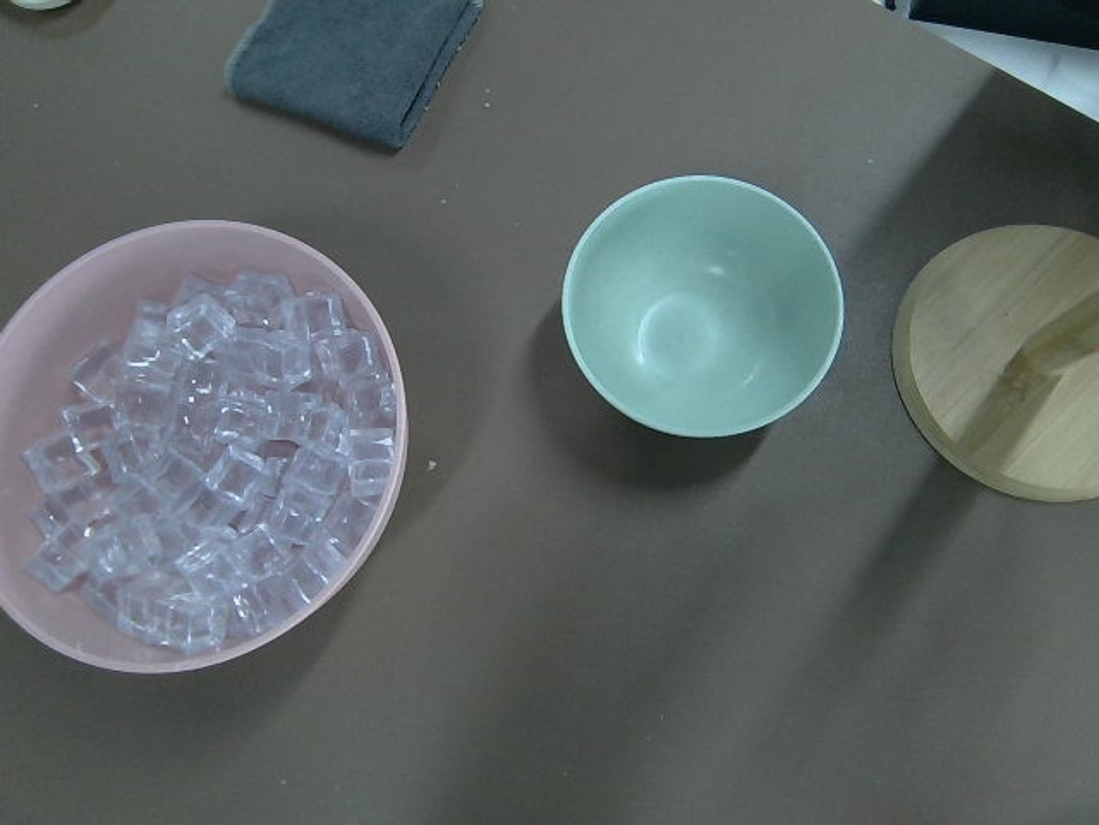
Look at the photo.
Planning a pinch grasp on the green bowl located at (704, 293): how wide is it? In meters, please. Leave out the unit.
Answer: 0.13
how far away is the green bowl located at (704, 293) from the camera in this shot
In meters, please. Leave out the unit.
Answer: 0.43
